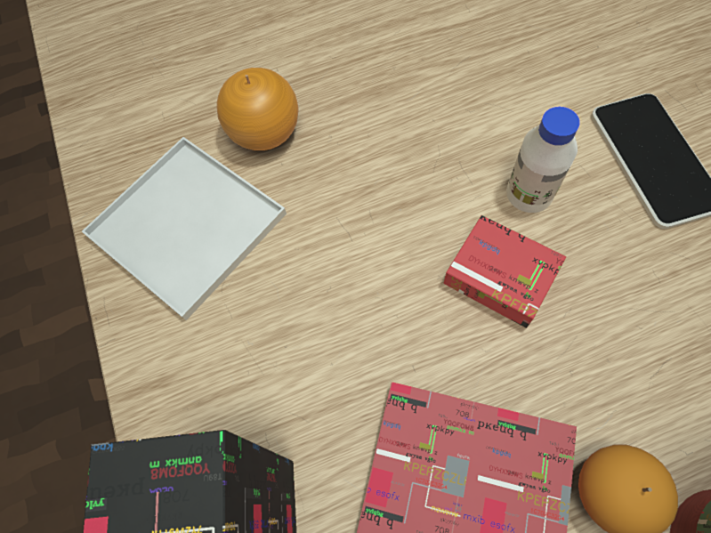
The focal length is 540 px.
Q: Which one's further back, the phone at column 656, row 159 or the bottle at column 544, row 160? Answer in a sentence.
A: The phone is more distant.
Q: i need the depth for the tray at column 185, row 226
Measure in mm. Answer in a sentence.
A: Its depth is about 555 millimeters.
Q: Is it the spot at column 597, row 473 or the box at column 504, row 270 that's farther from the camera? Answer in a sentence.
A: The box at column 504, row 270, it's more distant.
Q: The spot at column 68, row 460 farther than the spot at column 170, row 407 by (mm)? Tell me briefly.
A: Around 803 millimeters, I think.
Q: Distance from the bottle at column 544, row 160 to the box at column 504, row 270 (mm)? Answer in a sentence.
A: I'd say 101 millimeters.
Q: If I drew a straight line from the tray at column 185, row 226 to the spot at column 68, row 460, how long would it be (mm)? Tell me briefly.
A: Best guess: 1022 millimeters.
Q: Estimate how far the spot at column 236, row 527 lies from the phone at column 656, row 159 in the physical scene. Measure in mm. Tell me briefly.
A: approx 512 millimeters
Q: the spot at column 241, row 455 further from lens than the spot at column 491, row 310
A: nope
